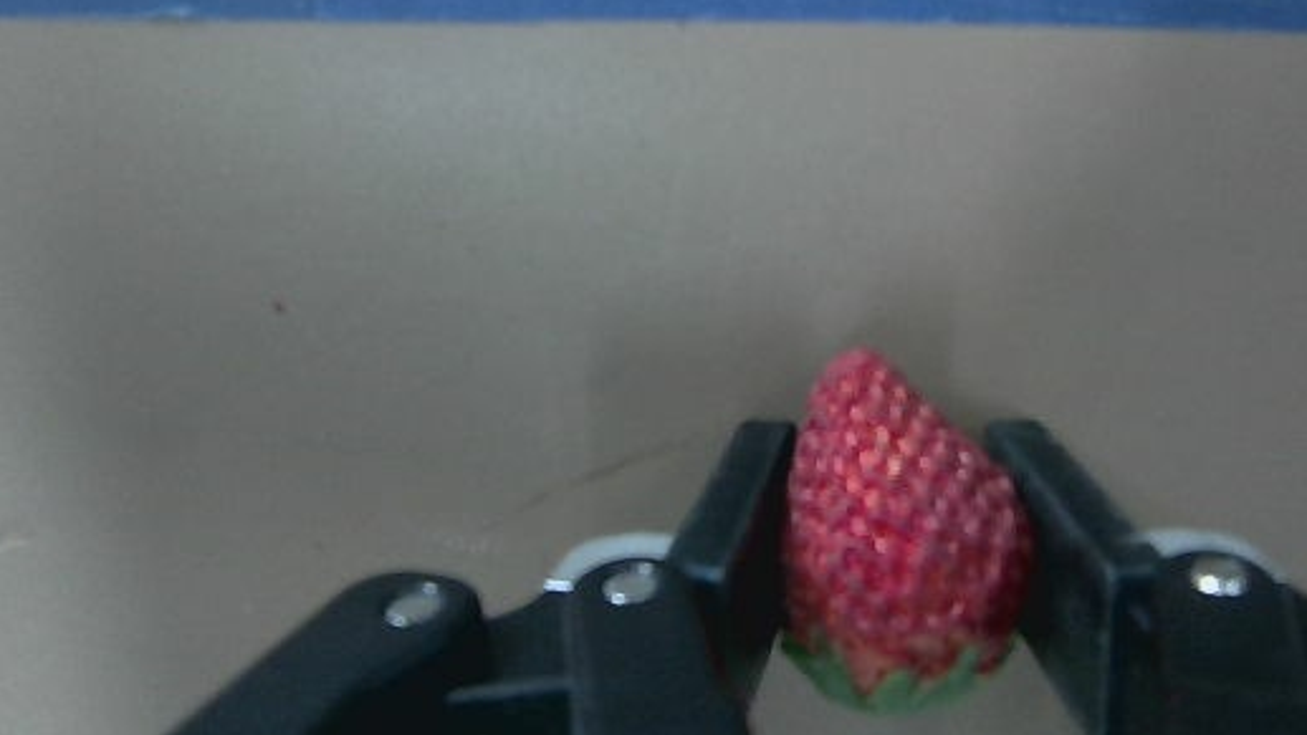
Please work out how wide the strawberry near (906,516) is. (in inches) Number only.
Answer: 1.1
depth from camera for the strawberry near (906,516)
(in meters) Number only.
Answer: 0.128
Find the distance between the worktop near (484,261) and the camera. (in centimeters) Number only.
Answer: 14.4
